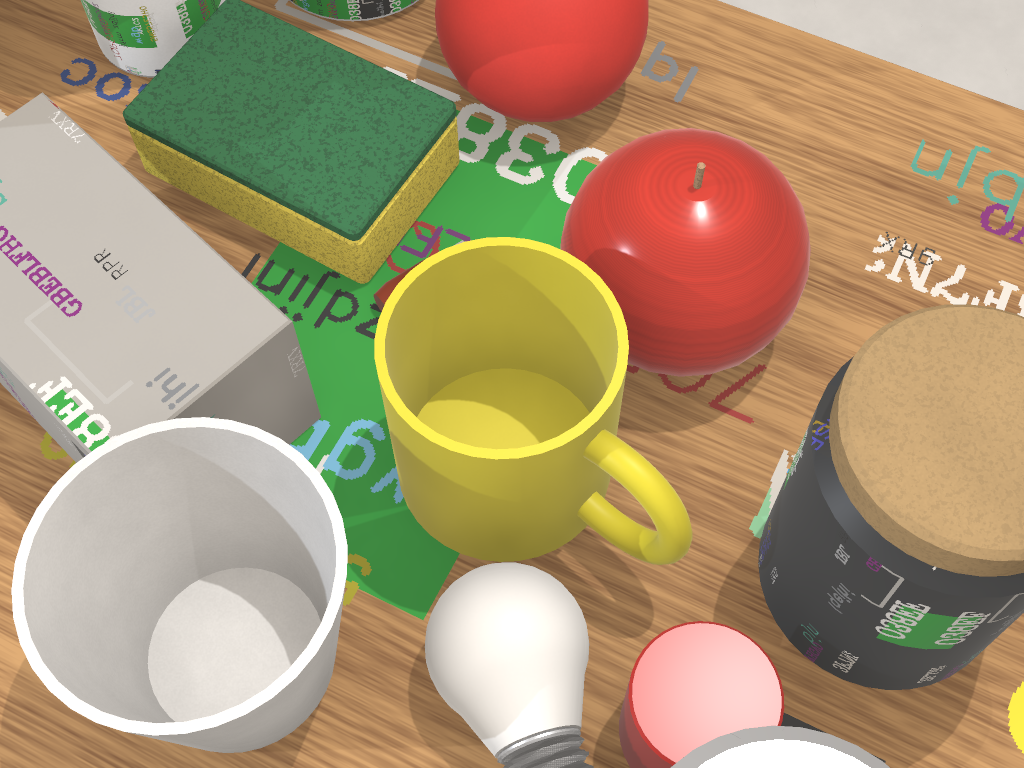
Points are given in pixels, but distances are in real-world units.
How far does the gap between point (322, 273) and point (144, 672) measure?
15.6 centimetres

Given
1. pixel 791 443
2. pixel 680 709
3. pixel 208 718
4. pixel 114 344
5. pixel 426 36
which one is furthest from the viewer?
pixel 426 36

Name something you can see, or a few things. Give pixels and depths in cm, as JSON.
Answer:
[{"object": "jar", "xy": [906, 503], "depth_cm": 31.9}, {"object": "box", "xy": [126, 302], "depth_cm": 40.1}]

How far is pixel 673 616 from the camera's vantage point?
1.393ft

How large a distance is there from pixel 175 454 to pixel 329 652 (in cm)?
7.1

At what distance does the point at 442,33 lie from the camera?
0.482 meters

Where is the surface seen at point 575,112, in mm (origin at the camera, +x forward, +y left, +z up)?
(489, -23, 100)

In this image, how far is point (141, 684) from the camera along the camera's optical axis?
403mm

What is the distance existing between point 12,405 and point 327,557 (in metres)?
0.154

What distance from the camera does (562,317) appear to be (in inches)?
16.51

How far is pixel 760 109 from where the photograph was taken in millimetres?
519

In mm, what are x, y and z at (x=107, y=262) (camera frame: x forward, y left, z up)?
(408, 124, 37)

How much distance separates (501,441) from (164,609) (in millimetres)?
122

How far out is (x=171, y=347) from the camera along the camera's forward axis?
0.394 meters

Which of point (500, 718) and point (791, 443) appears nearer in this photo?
point (500, 718)

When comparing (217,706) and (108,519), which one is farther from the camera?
(217,706)

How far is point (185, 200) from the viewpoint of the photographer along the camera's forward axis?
19.69 inches

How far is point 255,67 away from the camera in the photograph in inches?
19.09
